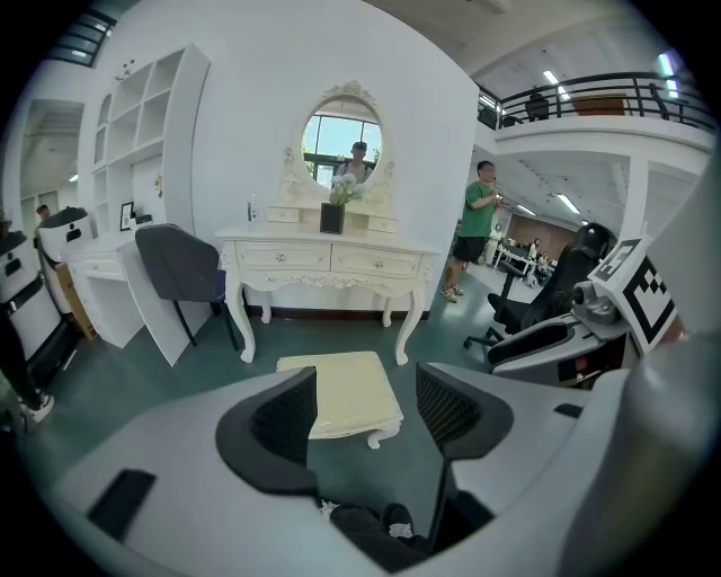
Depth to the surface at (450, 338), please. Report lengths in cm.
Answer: 131.7 cm
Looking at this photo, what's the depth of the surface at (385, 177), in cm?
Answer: 90.3 cm
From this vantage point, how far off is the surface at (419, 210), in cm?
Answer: 104.2 cm
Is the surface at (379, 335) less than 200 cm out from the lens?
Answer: Yes
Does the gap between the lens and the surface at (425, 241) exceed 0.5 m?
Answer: Yes
